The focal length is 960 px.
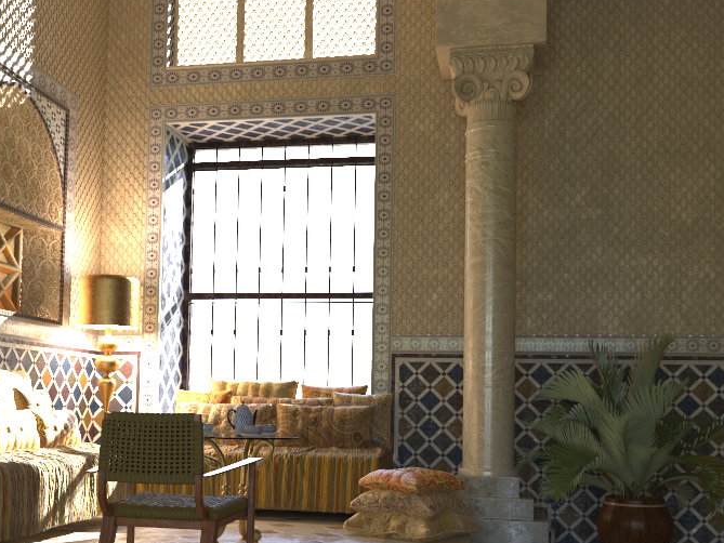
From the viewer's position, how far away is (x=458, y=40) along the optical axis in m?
11.1

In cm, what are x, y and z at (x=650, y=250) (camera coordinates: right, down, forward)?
(338, -23, 1155)

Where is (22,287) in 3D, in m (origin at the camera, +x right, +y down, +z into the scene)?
(-3.98, 0.18, 11.02)

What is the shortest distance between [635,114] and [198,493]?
8.23 m

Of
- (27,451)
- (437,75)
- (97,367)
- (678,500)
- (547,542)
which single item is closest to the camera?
(27,451)

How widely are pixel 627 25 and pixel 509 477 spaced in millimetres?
5615

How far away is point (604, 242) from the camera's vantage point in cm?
1165

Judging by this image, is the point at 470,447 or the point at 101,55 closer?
the point at 470,447

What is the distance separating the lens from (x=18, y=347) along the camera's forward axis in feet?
34.2

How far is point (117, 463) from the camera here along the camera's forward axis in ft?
18.1

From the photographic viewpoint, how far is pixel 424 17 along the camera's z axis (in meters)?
12.4

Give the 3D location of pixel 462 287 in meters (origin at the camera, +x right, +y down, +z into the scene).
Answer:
(1.22, 0.20, 11.82)

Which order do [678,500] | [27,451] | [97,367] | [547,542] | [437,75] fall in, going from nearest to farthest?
[27,451] → [547,542] → [678,500] → [97,367] → [437,75]

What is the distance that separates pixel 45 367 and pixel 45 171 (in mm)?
2298

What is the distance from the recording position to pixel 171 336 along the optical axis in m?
12.8

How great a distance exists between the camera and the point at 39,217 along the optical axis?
1095 cm

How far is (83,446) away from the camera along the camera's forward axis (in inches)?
395

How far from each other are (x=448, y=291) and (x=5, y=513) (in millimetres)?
6109

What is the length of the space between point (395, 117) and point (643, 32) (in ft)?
10.1

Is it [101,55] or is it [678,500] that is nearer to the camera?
[678,500]

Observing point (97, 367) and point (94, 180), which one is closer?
point (97, 367)

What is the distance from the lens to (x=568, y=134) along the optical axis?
1190 centimetres

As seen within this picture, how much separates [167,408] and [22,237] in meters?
3.04
